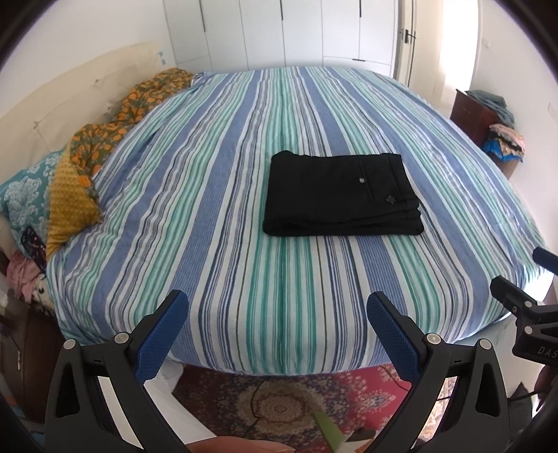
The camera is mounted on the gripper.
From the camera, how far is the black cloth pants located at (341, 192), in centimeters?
That's 39 centimeters.
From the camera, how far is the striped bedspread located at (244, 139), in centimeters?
That's 61 centimeters.
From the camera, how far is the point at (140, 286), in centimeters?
That's 33 centimeters.
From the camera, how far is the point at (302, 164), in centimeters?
That's 46 centimeters.
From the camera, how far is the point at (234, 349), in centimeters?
That's 26 centimeters.
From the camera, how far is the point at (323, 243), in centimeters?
That's 36 centimeters.
